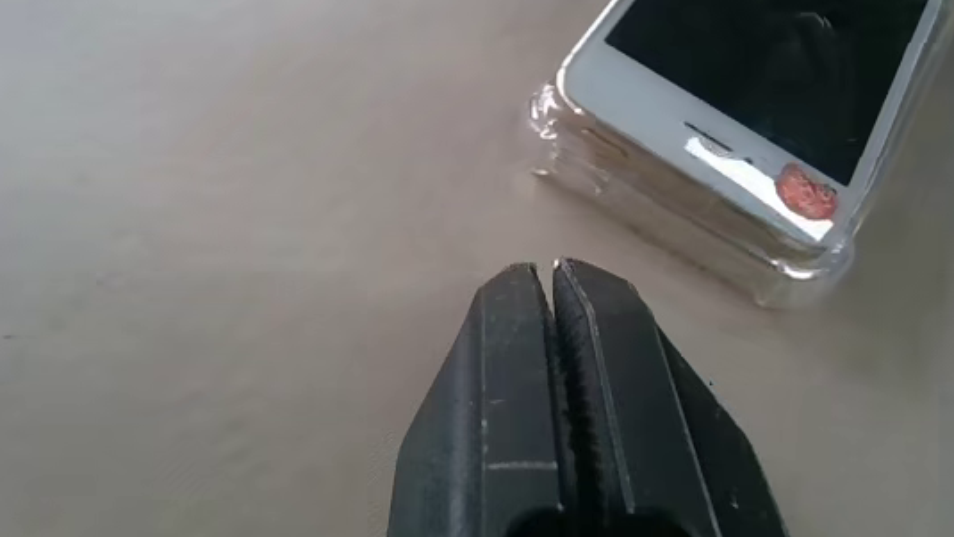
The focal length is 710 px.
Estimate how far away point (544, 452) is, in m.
0.060
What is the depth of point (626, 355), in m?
0.070
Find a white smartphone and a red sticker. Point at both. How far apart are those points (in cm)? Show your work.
White smartphone: pixel (724, 74), depth ≈ 12.5 cm
Red sticker: pixel (812, 198), depth ≈ 11.4 cm
Gap in the image plane ≈ 2.5 cm
Depth gap = 12.5 - 11.4 = 1.1 cm
Total distance = sqrt(gap in the image plane^2 + depth gap^2) = sqrt(2.5^2 + 1.1^2) = 2.7 cm
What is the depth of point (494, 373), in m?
0.069
